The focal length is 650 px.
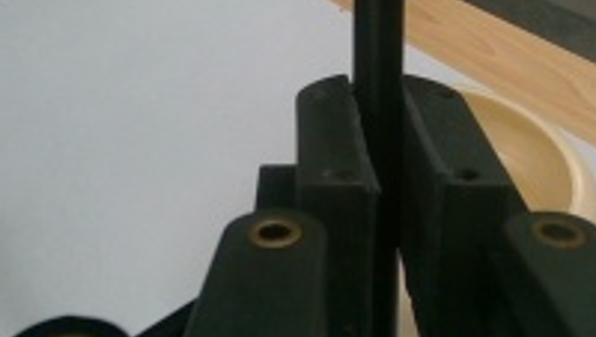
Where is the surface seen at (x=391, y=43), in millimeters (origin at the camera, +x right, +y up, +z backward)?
(14, 19, -95)

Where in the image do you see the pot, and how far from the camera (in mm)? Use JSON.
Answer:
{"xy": [534, 156], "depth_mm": 221}

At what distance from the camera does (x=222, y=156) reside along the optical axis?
35.2cm

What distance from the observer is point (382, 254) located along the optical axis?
0.311ft

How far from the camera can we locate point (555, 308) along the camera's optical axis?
0.061 meters

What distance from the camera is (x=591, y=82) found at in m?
0.418

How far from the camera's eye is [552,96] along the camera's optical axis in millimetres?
408

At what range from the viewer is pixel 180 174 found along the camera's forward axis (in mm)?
343

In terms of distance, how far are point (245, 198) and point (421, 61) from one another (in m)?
0.151

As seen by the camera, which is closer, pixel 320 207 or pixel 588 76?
pixel 320 207

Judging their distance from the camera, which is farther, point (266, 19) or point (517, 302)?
point (266, 19)

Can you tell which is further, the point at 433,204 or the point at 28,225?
the point at 28,225

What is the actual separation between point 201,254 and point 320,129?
228 mm

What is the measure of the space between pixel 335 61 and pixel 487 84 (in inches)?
4.00

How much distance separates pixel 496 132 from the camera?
0.233 meters

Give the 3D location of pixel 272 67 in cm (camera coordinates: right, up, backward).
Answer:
(-1.6, 6.4, -40.6)

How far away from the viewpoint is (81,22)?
442 mm

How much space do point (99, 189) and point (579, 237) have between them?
297 millimetres
